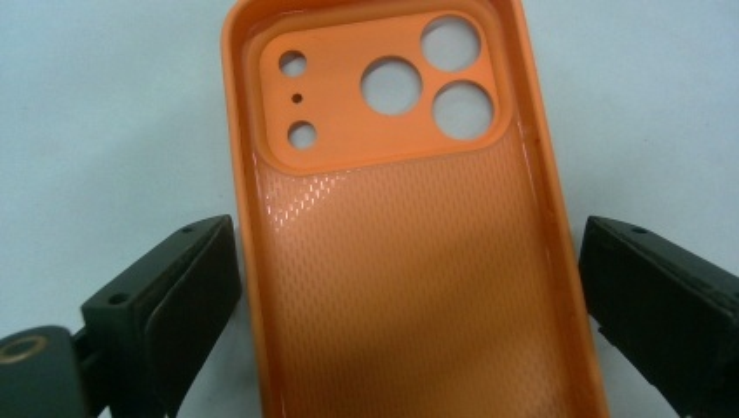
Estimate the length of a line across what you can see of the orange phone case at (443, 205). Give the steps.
Actual size ≈ 7.5 cm
Edges: (240, 230), (561, 192)
Size in the image = √((561 - 240)² + (230 - 192)²) = 323 px
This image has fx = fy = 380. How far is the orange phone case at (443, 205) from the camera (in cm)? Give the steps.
Depth = focal length × actual size / size in the image = 380 × 7.5 / 323 = 8.8 cm
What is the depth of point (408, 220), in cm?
9.8
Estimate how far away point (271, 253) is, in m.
0.09
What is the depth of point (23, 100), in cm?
10.8
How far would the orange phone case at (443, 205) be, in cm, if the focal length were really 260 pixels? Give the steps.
Depth = focal length × actual size / size in the image = 260 × 7.5 / 323 = 6.0 cm
